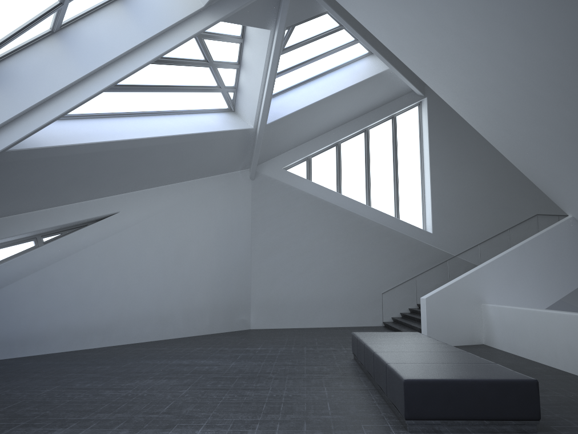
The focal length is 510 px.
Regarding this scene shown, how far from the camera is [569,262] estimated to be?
607 inches

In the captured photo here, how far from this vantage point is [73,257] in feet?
42.0

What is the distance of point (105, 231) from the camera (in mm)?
13713

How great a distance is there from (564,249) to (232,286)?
10776 millimetres

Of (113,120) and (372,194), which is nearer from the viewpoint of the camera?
(113,120)

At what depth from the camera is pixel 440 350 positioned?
8.03m

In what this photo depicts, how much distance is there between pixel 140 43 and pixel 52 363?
7072 mm

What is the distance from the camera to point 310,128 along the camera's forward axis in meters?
19.5

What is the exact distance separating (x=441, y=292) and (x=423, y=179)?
9.23 metres

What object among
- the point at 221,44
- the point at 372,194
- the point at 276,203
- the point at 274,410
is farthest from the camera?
the point at 372,194

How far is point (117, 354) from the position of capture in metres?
12.0

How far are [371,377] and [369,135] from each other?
14.6 m

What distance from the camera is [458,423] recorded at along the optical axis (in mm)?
5557

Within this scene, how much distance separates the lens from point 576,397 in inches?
287

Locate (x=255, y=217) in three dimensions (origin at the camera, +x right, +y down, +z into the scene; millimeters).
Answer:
(-1265, 0, 19177)

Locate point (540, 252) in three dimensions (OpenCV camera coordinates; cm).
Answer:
(745, 105, 1500)

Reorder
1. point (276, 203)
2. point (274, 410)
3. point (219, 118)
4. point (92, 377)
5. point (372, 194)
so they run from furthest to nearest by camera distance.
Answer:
point (372, 194) > point (276, 203) > point (219, 118) > point (92, 377) > point (274, 410)

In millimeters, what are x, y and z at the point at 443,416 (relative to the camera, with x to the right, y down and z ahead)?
(1697, 2190, 5559)

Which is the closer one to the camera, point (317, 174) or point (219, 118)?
point (219, 118)

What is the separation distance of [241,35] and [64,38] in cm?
616

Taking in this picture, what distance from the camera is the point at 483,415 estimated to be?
219 inches

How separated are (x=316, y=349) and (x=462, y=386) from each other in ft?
24.1

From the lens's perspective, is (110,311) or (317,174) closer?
(110,311)
